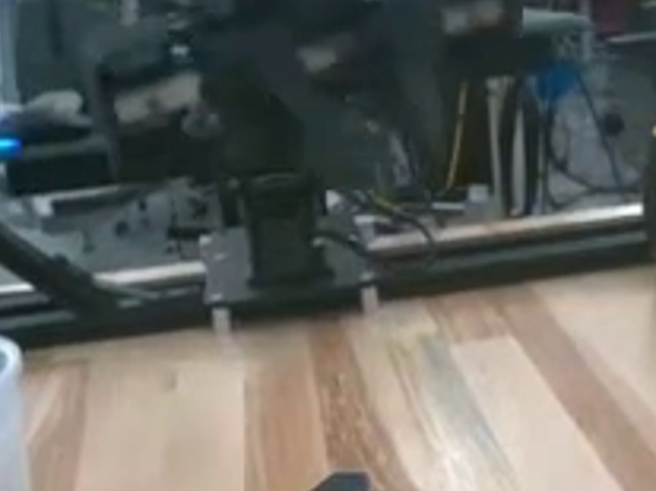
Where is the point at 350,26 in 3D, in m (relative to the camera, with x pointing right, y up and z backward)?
(0.010, 0.085, -0.416)

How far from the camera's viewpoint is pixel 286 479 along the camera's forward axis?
0.517 metres

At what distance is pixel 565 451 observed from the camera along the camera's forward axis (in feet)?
1.673

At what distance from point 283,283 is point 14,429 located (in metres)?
0.312

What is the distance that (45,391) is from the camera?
2.208 ft

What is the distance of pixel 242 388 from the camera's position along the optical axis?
2.102ft

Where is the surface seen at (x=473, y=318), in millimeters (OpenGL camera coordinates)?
(103, -52, -716)

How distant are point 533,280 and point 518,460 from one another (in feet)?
0.967

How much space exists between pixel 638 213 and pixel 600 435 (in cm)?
36.5

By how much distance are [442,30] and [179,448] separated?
0.914ft

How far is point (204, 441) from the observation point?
0.574 metres

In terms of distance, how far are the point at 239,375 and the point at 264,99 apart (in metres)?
0.284

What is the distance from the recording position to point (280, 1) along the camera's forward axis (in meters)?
0.410

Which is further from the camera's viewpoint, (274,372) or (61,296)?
(61,296)

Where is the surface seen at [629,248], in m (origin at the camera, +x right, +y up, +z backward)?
(0.236, -0.003, -0.793)

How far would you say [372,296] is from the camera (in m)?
0.762

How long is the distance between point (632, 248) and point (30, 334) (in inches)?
17.97

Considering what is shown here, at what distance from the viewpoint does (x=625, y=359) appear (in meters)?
0.614

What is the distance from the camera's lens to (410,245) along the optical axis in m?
0.843
